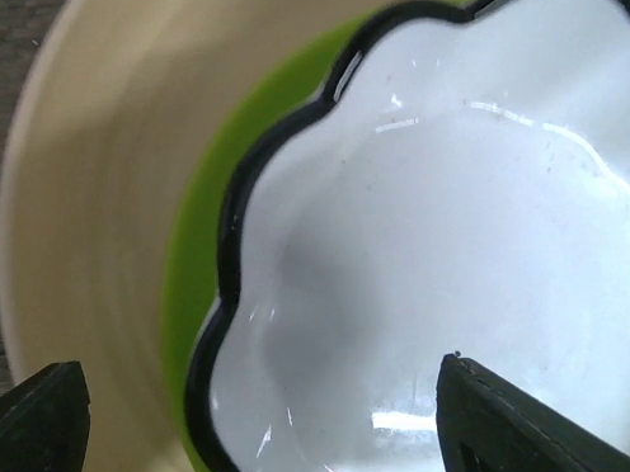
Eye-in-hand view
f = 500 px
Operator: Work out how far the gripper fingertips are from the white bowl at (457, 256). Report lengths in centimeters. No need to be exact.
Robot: The fingertips are 6 cm from the white bowl at (457, 256).
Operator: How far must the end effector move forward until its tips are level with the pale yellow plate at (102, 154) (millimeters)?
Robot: I'd say 37 mm.
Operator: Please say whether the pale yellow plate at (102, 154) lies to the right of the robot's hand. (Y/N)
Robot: N
